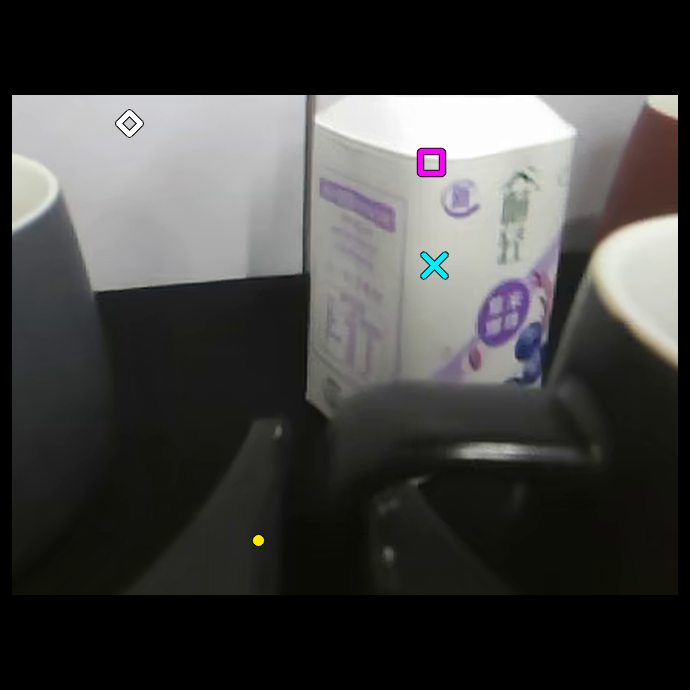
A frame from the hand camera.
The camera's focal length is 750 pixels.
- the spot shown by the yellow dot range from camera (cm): 7.6
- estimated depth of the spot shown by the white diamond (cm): 27.1
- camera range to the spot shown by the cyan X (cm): 18.3
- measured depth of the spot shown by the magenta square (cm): 17.3
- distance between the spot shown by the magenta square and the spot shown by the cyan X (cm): 2.5
